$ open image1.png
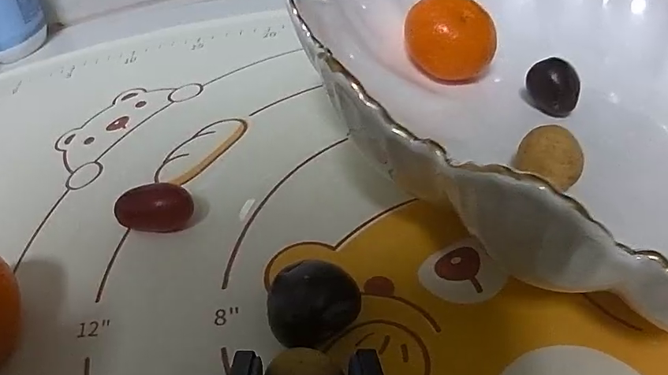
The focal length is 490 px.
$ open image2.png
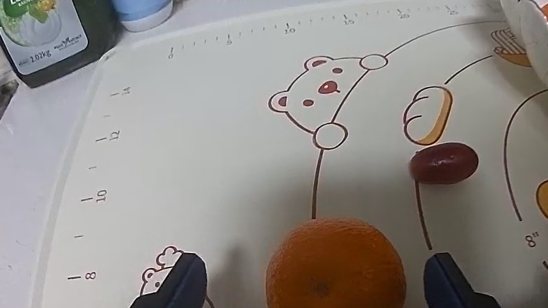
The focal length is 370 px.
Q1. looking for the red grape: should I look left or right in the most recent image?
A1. right

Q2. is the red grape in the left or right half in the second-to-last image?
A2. left

